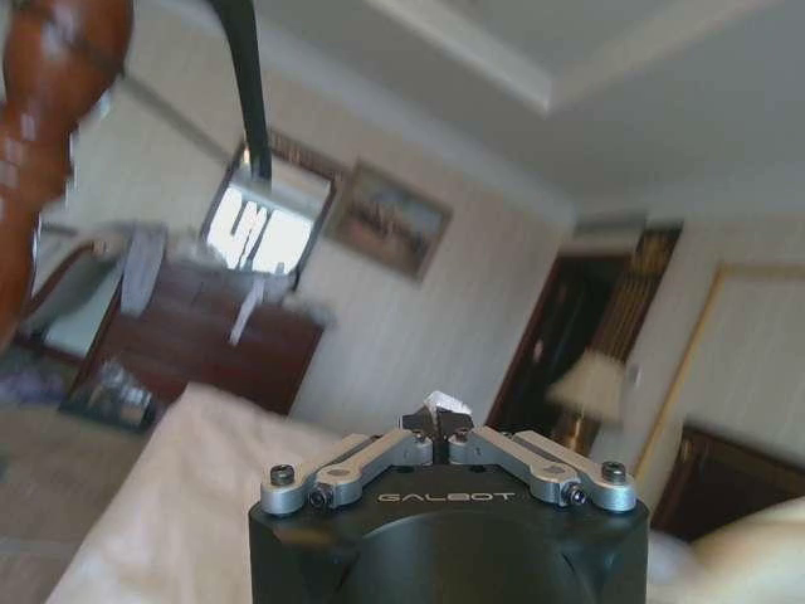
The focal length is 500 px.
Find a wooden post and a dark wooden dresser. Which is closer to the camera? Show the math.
Wooden post: pixel (54, 82), depth ≈ 40.5 cm
Dark wooden dresser: pixel (171, 346), depth ≈ 281.9 cm
Comparison: 40.5 < 281.9
Answer: wooden post
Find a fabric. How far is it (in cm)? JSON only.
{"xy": [169, 541], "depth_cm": 74.6}
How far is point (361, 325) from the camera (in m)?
3.627
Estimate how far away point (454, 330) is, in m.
3.840
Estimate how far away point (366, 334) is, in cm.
364.5
